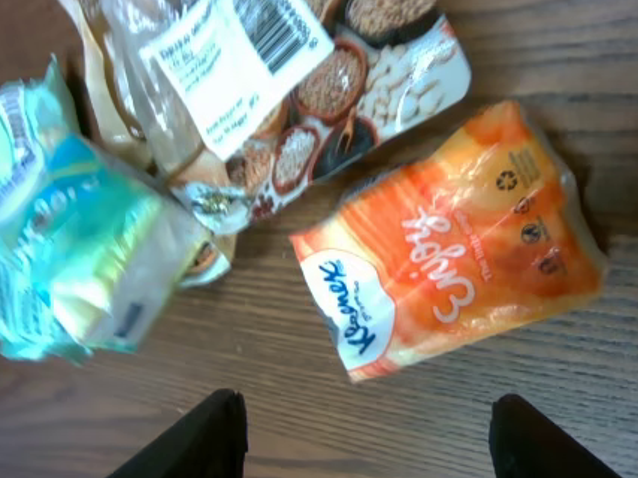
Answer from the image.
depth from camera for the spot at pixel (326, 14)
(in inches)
The spot at pixel (326, 14) sits about 4.3in away.
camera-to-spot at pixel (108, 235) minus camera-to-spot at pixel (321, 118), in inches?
The spot at pixel (108, 235) is 1.4in farther back.
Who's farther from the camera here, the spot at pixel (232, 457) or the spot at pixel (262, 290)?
The spot at pixel (262, 290) is the farther one.
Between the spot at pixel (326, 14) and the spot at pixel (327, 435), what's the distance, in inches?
Roughly 5.9in.
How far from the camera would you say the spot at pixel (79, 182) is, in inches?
6.5in, roughly.
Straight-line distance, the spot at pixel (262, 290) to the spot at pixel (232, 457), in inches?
Roughly 4.0in.
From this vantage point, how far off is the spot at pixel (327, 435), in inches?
Somewhere near 7.5in.
